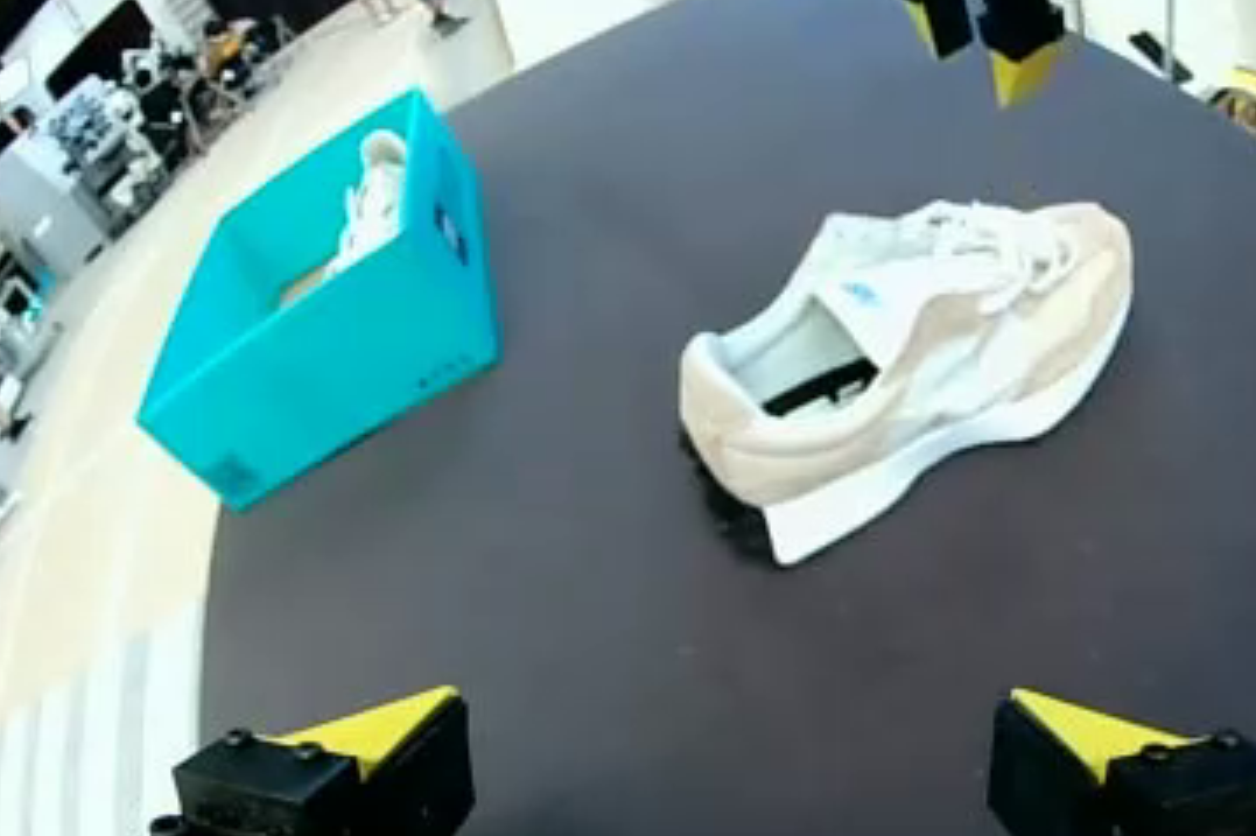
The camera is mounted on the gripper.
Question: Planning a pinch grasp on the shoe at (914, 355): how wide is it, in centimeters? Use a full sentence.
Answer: The physical width of the shoe at (914, 355) comes out to 13.8 cm.

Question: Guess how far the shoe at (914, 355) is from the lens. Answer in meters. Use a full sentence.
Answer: The shoe at (914, 355) is at a depth of 0.326 m.

